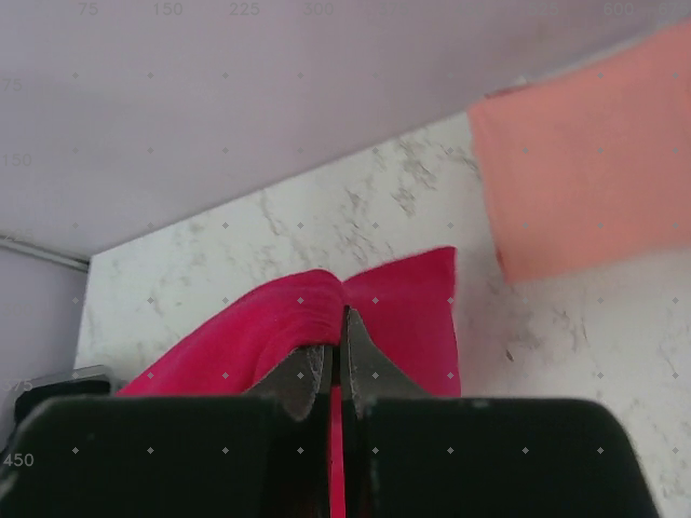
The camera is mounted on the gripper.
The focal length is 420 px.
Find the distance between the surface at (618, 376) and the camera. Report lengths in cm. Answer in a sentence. The surface at (618, 376) sits 41.9 cm from the camera.
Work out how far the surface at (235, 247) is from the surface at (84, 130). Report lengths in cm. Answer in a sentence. The straight-line distance between the surface at (235, 247) and the surface at (84, 130) is 27.8 cm.
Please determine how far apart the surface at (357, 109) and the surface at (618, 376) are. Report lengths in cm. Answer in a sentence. Measured in 3D, the distance from the surface at (357, 109) to the surface at (618, 376) is 44.5 cm.
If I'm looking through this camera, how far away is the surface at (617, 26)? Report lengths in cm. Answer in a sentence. From the viewpoint of this photo, the surface at (617, 26) is 48.5 cm away.
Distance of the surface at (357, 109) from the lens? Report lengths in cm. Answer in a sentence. The distance from the camera to the surface at (357, 109) is 58.2 cm.
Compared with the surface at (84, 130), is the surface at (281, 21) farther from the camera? No.
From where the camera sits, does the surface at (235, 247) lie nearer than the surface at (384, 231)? No.
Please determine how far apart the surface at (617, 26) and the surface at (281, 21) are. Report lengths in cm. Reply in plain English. Straight-line distance, the surface at (617, 26) to the surface at (281, 21): 38.5 cm.
